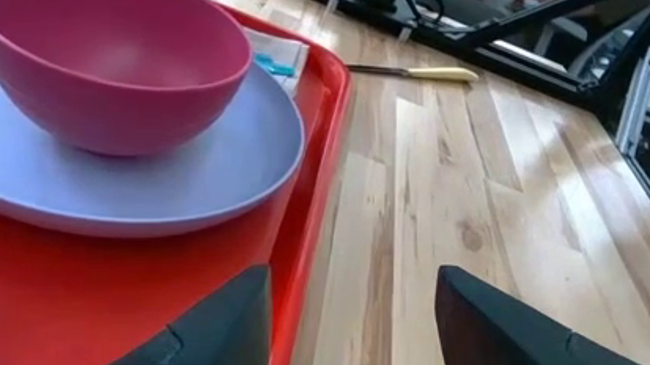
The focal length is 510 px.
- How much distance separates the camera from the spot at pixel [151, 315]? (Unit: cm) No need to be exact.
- 24 cm
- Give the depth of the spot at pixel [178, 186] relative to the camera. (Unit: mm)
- 315 mm
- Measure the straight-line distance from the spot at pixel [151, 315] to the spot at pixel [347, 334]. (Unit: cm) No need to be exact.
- 11 cm
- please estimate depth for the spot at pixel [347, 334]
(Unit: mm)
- 282 mm
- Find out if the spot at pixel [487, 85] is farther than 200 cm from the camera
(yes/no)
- no
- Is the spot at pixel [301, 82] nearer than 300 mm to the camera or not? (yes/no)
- no
